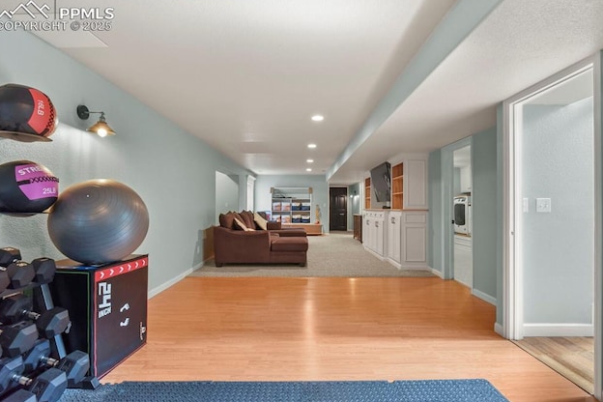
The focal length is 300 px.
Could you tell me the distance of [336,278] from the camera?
4663mm

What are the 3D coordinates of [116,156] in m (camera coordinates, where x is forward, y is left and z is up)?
(3.03, 1.86, 0.45)

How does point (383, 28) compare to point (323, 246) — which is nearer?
point (383, 28)

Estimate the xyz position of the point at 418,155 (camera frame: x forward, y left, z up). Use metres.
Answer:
(5.21, -2.03, 0.80)

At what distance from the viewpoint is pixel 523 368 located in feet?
6.86

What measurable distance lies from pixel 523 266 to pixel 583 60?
158 cm

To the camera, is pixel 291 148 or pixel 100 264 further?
pixel 291 148

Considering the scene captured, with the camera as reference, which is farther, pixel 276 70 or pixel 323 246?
pixel 323 246

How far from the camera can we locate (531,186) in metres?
2.55

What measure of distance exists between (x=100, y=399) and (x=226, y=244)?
12.5 ft

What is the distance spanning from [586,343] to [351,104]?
3.04m

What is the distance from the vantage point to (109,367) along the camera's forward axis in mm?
2049

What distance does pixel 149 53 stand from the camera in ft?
7.62

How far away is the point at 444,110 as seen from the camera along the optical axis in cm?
287

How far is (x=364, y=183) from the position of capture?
884 cm

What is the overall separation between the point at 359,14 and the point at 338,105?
1636mm

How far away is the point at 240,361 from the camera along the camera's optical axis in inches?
85.7

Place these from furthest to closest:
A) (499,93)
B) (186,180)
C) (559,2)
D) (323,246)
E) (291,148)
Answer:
(323,246), (291,148), (186,180), (499,93), (559,2)

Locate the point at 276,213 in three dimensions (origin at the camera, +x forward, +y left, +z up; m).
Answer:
(11.74, 0.97, -0.47)

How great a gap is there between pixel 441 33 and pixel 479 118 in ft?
5.23

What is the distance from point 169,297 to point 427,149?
4.28 m

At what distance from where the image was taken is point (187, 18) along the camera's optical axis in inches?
74.3

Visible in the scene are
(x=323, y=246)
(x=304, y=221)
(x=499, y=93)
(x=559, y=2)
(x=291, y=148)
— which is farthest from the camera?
(x=304, y=221)
